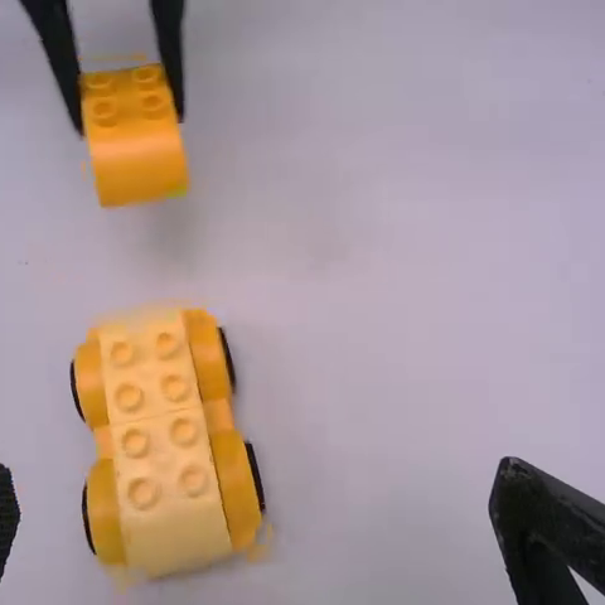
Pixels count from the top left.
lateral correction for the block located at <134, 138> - Left.
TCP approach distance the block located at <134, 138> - 4 in.
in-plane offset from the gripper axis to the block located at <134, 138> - Left: 2 in; up: 2 in.
